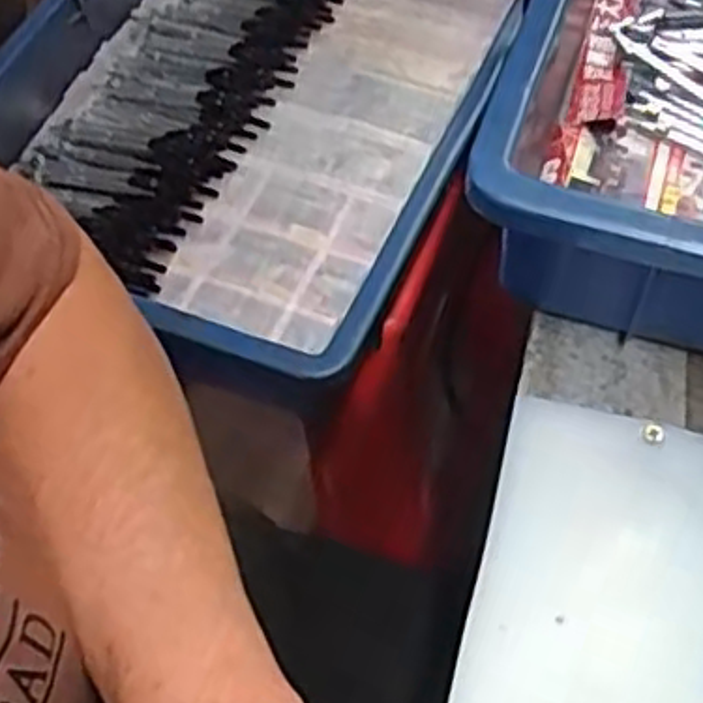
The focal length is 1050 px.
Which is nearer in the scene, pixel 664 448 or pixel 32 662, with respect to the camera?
pixel 32 662

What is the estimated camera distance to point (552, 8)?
0.385 metres

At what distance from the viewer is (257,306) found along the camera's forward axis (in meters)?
0.616

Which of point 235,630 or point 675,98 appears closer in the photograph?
point 235,630

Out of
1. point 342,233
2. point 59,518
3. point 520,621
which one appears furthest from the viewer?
point 342,233

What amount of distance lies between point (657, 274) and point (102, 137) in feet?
1.366

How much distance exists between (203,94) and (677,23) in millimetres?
316

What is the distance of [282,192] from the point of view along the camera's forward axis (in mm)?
654

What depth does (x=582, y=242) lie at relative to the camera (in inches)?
13.73

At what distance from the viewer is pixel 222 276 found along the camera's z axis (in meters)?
0.624

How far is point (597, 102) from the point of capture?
1.494ft

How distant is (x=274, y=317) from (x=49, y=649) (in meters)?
0.351

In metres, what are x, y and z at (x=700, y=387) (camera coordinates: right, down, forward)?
(0.132, 0.014, 0.395)

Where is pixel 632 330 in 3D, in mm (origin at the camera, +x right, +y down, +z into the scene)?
(107, -8, 396)

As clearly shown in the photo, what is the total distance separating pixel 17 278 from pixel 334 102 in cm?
41.8

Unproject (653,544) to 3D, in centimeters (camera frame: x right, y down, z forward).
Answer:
(10.0, 6.4, 34.6)

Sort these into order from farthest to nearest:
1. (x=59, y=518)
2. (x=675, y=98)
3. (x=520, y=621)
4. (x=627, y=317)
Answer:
(x=675, y=98)
(x=627, y=317)
(x=520, y=621)
(x=59, y=518)

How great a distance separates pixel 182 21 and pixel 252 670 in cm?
54.3

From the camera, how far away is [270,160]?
666 mm

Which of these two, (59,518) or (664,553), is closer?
(59,518)

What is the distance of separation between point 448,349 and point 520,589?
1.407ft

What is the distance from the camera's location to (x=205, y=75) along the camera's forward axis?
2.275 feet

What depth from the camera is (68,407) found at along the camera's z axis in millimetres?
318
